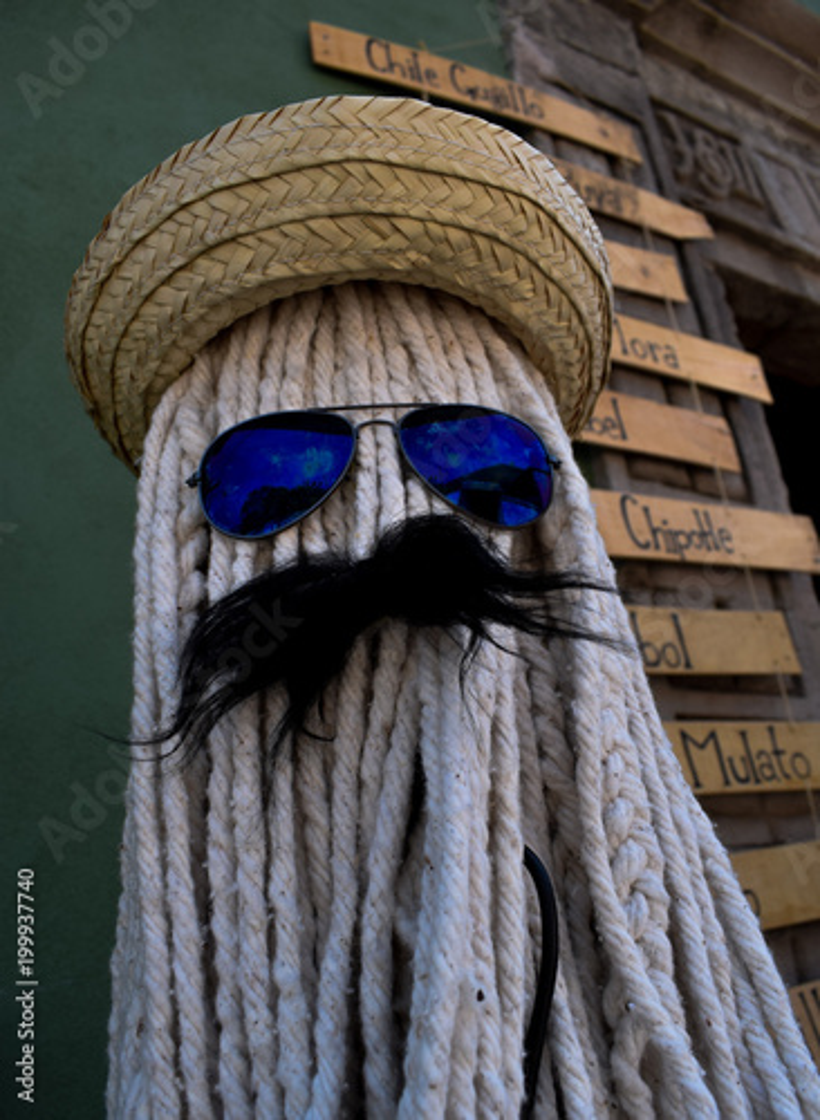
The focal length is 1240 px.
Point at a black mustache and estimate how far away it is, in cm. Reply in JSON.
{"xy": [352, 601], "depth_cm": 43.8}
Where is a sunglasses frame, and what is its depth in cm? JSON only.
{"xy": [352, 455], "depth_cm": 47.7}
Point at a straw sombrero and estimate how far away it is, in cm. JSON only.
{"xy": [334, 236], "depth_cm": 48.2}
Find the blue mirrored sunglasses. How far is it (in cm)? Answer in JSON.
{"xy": [325, 449], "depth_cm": 47.8}
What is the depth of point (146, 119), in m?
0.94
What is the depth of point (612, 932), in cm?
41.8
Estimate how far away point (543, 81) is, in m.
1.19
